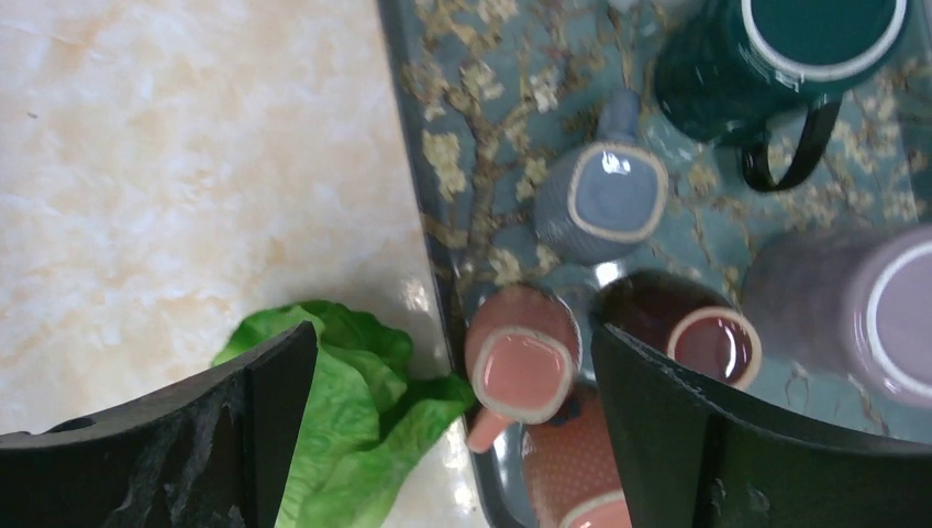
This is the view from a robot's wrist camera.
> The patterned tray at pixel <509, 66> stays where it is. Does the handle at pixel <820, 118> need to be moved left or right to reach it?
left
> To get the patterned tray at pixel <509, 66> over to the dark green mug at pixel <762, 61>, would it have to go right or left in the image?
right
